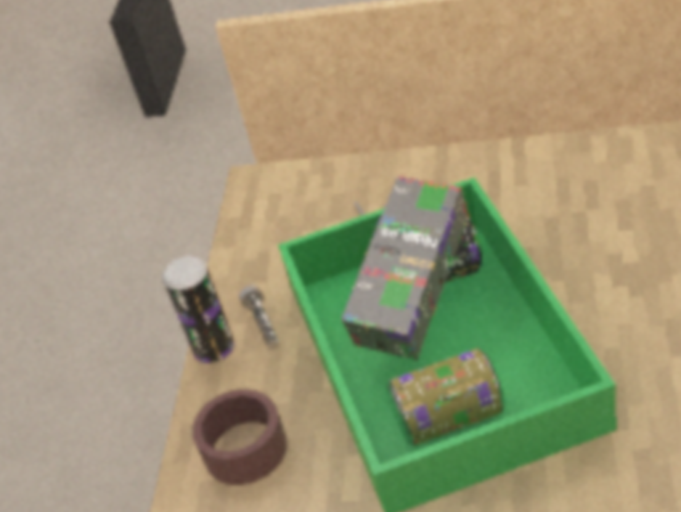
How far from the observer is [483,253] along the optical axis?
1.41 metres

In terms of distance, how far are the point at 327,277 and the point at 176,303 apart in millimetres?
218

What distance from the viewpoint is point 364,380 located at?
129.0 centimetres

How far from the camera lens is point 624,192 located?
144.9 centimetres

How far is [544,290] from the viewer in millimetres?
1241

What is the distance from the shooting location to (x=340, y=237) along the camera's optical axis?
1394 millimetres

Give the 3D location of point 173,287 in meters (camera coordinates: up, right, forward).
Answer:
(-0.037, -0.187, 1.275)

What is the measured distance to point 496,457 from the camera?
1142 mm

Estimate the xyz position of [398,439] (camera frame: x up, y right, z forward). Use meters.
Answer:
(-0.199, 0.064, 1.218)

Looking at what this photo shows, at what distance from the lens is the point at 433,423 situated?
1.17 meters

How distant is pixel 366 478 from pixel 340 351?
0.19 m

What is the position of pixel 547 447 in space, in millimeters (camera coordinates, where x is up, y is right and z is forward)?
(-198, 214, 1156)

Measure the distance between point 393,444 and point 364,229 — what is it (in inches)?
11.81

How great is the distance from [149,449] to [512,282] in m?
1.13

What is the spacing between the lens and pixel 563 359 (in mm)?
1255

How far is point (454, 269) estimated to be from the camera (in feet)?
4.40
